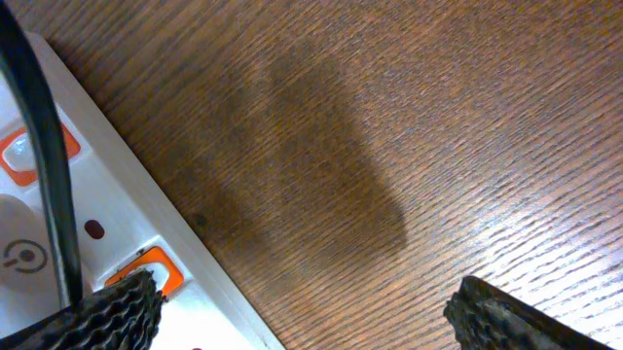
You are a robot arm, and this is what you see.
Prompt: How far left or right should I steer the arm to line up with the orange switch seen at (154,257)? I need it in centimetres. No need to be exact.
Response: 5 centimetres to the left

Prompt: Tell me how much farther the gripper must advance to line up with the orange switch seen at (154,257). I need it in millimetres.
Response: 13 millimetres

